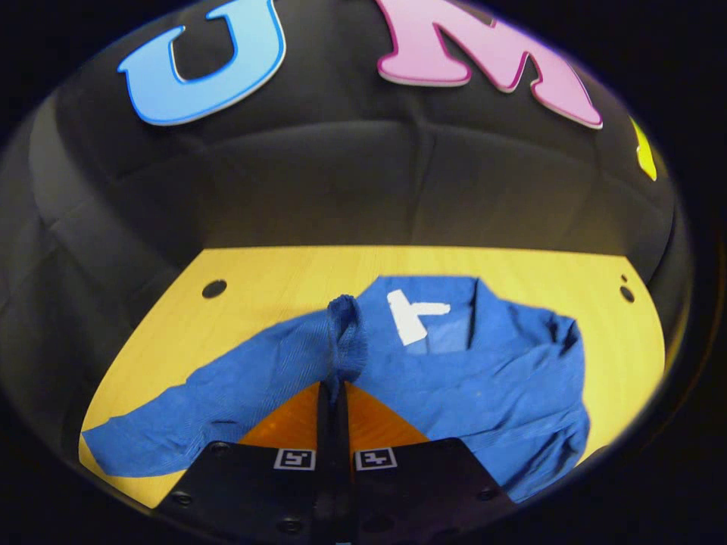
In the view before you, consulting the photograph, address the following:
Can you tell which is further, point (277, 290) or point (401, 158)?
point (277, 290)

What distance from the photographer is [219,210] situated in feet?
1.30

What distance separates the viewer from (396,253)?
1.427ft

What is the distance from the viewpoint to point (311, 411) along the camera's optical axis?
0.10 meters

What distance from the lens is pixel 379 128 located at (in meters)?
0.27

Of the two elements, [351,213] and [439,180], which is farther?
[351,213]

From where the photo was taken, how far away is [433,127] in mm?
263

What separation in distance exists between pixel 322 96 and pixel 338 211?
219 millimetres

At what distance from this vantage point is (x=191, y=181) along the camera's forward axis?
333mm

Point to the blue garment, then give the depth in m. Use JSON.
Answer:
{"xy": [475, 378], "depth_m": 0.225}

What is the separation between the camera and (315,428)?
8.4cm

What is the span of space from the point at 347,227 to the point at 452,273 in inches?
7.99

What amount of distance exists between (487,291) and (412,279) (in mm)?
115

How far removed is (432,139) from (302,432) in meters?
0.37

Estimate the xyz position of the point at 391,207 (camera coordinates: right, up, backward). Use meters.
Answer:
(0.048, 0.119, -0.384)

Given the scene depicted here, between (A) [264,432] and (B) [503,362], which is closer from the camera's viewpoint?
(A) [264,432]

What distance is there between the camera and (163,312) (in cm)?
33.5

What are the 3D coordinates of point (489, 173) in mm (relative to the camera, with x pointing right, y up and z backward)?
(197, 167, -305)
